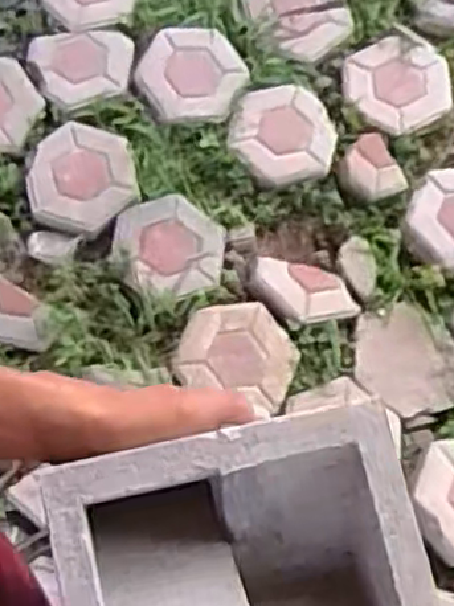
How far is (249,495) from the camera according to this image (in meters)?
0.515

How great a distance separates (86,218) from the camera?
1617mm

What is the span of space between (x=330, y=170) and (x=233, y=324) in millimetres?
355

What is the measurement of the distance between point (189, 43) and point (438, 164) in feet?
1.705

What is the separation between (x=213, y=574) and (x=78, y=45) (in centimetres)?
138.2

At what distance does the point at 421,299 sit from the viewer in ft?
5.377

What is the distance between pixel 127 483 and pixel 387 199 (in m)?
1.273

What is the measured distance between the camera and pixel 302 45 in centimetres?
174.9

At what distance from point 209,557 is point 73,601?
0.086 meters

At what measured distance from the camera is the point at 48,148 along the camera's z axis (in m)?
1.626

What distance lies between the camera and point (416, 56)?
1.754 metres

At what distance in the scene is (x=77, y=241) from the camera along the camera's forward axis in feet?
5.276

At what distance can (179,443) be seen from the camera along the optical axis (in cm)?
50.6

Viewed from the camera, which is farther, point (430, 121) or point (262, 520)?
point (430, 121)

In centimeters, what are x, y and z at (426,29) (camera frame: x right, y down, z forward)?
(38.7, -53.3, 179.6)

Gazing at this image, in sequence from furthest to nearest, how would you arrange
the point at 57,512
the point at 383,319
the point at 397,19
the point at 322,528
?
the point at 397,19
the point at 383,319
the point at 322,528
the point at 57,512

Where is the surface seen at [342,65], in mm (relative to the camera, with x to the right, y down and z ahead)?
(218, -454, 1746)

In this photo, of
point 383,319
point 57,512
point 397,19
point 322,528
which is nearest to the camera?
point 57,512

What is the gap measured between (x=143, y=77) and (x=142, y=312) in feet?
1.505

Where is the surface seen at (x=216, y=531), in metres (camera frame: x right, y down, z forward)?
(-0.007, 0.134, 0.534)

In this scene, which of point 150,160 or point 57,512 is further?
point 150,160

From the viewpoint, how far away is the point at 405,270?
1.635 meters

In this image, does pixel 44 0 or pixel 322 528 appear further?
pixel 44 0
